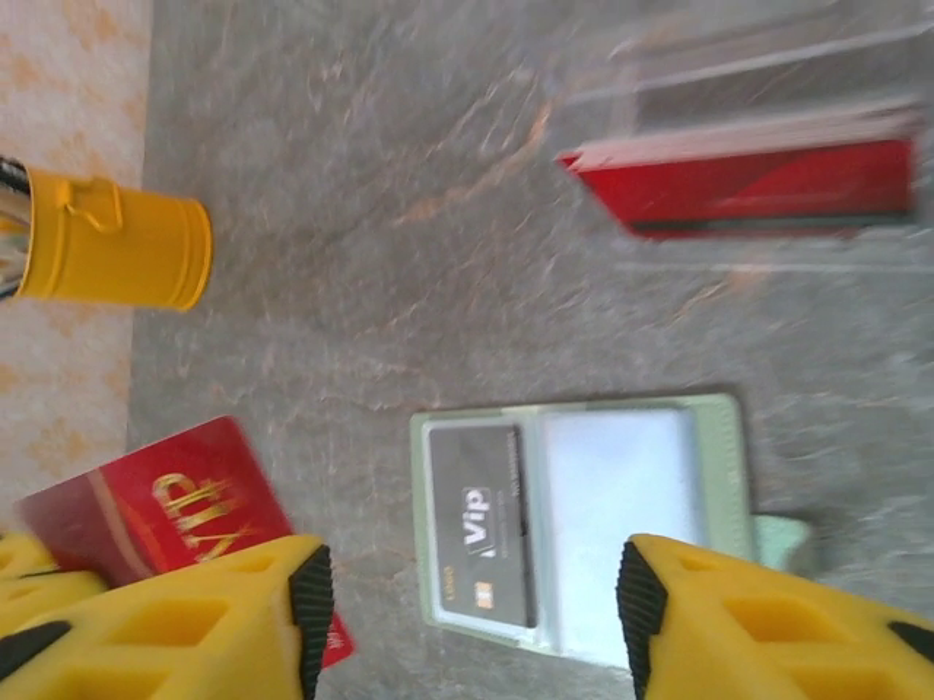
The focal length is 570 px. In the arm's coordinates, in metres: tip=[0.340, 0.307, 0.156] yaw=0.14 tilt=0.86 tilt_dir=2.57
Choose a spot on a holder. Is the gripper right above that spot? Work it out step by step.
Holder: at (613, 511)
Spot straight below the gripper: (731, 467)
Gap right in the picture: about -0.042 m
Gap up in the picture: about -0.019 m
Picture right, in the arm's axes = (cos(yaw), sin(yaw)) = (cos(0.14), sin(0.14)) = (0.990, 0.140)
Picture up, in the arm's axes = (-sin(yaw), cos(yaw)) = (-0.140, 0.990)
Move = gap right * picture right + gap up * picture up = -0.042 * (0.990, 0.140) + (-0.019) * (-0.140, 0.990) = (-0.039, -0.025) m
New position = tip + move = (0.340, 0.307) + (-0.039, -0.025) = (0.301, 0.282) m
Distance to move = sqrt((-0.039)^2 + (-0.025)^2) = 0.046 m
Lined up (within 0.02 m)? 0.046 >= 0.02, so no
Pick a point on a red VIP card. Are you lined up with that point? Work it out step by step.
Red VIP card: at (152, 511)
Spot straight below the gripper: (731, 467)
Gap right in the picture: about -0.099 m
Gap up in the picture: about -0.004 m
Picture right, in the arm's axes = (cos(yaw), sin(yaw)) = (cos(0.14), sin(0.14)) = (0.990, 0.140)
Picture up, in the arm's axes = (-sin(yaw), cos(yaw)) = (-0.140, 0.990)
Move = gap right * picture right + gap up * picture up = -0.099 * (0.990, 0.140) + (-0.004) * (-0.140, 0.990) = (-0.097, -0.018) m
New position = tip + move = (0.340, 0.307) + (-0.097, -0.018) = (0.243, 0.289) m
Distance to move = sqrt((-0.097)^2 + (-0.018)^2) = 0.099 m
Lined up (within 0.02 m)? 0.099 >= 0.02, so no
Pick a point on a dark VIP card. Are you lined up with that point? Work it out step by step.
Dark VIP card: at (477, 525)
Spot straight below the gripper: (731, 467)
Gap right in the picture: about -0.109 m
Gap up in the picture: about -0.036 m
Picture right, in the arm's axes = (cos(yaw), sin(yaw)) = (cos(0.14), sin(0.14)) = (0.990, 0.140)
Picture up, in the arm's axes = (-sin(yaw), cos(yaw)) = (-0.140, 0.990)
Move = gap right * picture right + gap up * picture up = -0.109 * (0.990, 0.140) + (-0.036) * (-0.140, 0.990) = (-0.103, -0.051) m
New position = tip + move = (0.340, 0.307) + (-0.103, -0.051) = (0.237, 0.256) m
Distance to move = sqrt((-0.103)^2 + (-0.051)^2) = 0.115 m
Lined up (within 0.02 m)? 0.115 >= 0.02, so no
